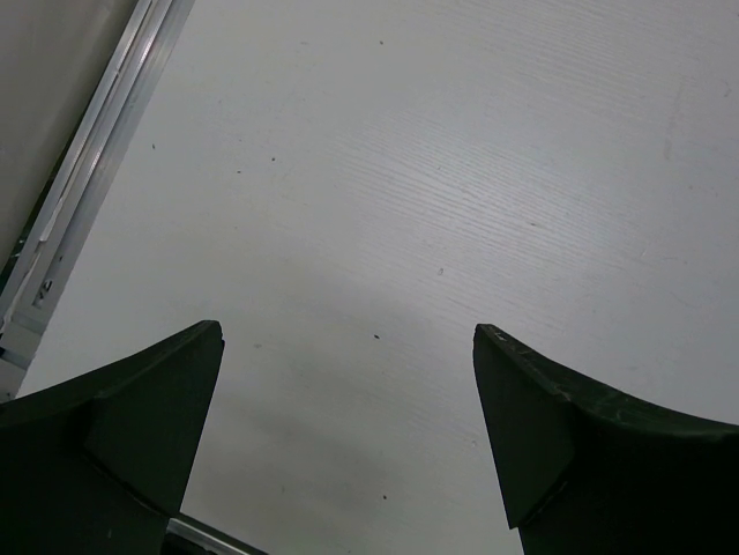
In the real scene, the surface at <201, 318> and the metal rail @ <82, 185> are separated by 0.16 meters, point to point.
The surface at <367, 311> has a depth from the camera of 0.33 meters.
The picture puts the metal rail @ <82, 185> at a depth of 0.37 meters.
